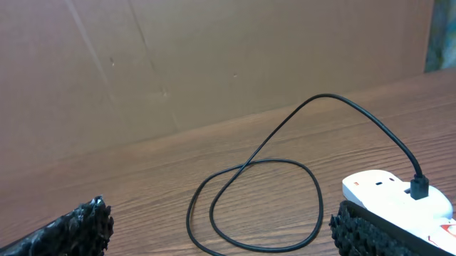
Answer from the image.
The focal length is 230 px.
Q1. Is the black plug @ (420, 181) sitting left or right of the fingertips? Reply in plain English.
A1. Right, that's it.

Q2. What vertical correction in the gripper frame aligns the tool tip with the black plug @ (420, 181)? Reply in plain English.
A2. It's 6.2 cm down in the gripper's frame.

